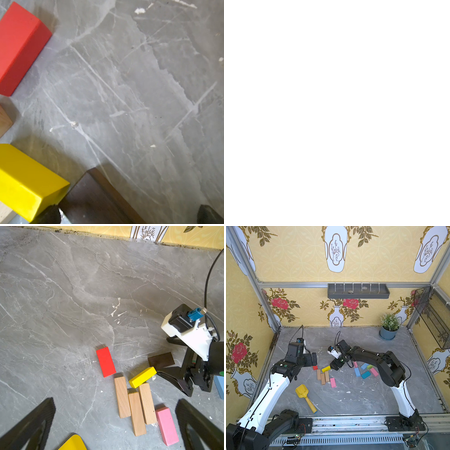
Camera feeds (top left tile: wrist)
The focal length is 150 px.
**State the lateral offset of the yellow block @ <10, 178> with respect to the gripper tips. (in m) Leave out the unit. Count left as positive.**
0.065

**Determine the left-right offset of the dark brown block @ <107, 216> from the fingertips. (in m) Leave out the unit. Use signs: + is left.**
0.010

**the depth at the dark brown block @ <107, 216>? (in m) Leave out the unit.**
0.087

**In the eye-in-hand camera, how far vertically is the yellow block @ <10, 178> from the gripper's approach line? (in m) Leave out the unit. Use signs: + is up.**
0.025

